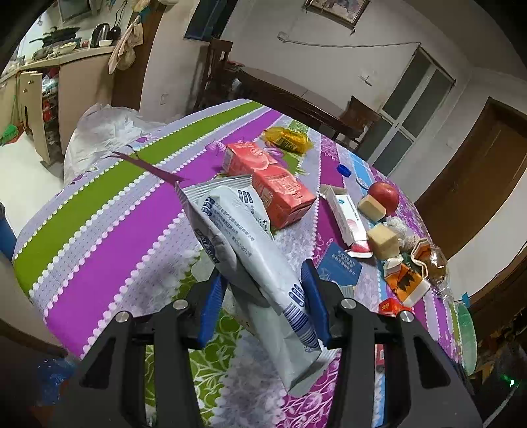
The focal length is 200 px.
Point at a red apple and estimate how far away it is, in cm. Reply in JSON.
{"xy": [384, 194], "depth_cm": 38.1}
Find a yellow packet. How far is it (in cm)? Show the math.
Position in the image: (290, 140)
Edge pixels: (262, 132), (312, 146)
Size in the image = √((312 − 262)² + (146 − 132)²) = 52 px
True size ≈ 11.9 cm
Depth = focal length × true size ÷ size in the image = 200 × 11.9 ÷ 52 = 45.8 cm
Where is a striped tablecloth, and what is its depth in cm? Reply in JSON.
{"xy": [109, 211], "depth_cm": 17.0}
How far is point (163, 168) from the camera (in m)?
0.246
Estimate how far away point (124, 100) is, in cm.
108.3
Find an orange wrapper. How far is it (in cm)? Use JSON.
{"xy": [405, 280], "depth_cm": 25.2}
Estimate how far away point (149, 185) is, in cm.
21.6
